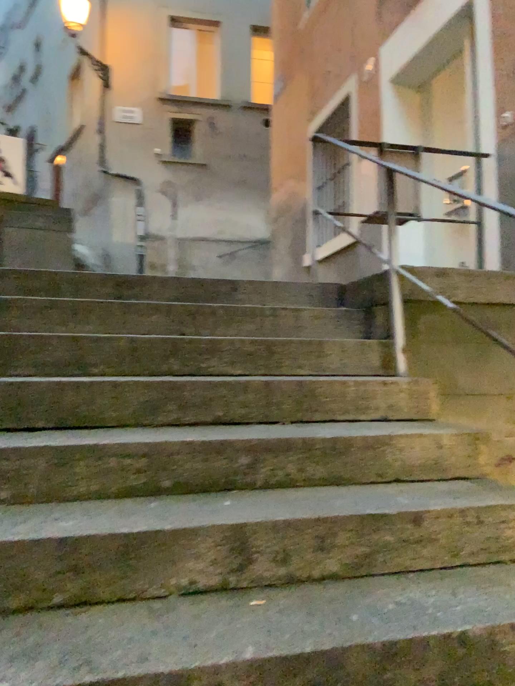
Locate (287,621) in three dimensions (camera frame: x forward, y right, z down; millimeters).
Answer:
(1226, 66, 620)

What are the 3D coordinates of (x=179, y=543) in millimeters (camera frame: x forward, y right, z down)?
(1365, -185, 503)

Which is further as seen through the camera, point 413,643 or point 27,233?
point 27,233

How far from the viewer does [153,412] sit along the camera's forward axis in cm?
200

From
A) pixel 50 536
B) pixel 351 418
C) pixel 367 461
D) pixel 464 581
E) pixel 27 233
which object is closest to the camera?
pixel 50 536

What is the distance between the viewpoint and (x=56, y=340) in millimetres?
2295

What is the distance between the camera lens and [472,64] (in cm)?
371

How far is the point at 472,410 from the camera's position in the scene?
2.62m

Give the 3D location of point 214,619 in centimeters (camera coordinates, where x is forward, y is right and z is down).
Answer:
(123, -9, 62)

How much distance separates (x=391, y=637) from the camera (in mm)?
1190

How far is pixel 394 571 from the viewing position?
1.52m

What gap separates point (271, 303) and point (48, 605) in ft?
6.23

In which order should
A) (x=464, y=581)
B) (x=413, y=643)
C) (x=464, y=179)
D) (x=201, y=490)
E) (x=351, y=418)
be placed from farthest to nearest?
(x=464, y=179) > (x=351, y=418) > (x=201, y=490) > (x=464, y=581) > (x=413, y=643)

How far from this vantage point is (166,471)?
1673 mm

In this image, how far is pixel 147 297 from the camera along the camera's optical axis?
2.80m

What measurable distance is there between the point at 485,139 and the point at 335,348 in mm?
1944

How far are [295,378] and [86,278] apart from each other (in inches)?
54.1

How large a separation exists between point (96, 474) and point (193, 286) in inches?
59.8

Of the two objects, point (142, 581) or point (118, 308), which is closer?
point (142, 581)

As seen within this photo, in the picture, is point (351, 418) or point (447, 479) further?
point (351, 418)

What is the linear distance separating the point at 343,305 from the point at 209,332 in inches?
28.8

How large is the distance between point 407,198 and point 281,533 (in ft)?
12.0

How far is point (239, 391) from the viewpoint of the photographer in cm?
210
